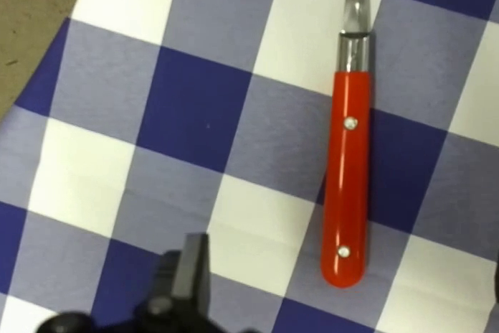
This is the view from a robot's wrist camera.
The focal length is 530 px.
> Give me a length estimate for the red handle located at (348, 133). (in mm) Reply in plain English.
The span of the red handle located at (348, 133) along its longest direction is 84 millimeters.
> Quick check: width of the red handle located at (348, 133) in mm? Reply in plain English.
The breadth of the red handle located at (348, 133) is about 16 millimeters.
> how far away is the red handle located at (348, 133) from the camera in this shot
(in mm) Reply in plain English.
By my estimate, the red handle located at (348, 133) is 201 millimeters from the camera.
